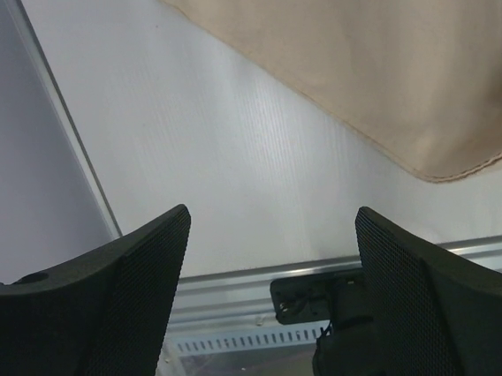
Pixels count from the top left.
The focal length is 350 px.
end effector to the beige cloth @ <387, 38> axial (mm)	210
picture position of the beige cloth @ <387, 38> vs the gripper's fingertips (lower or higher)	higher
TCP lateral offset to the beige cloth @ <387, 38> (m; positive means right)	0.103
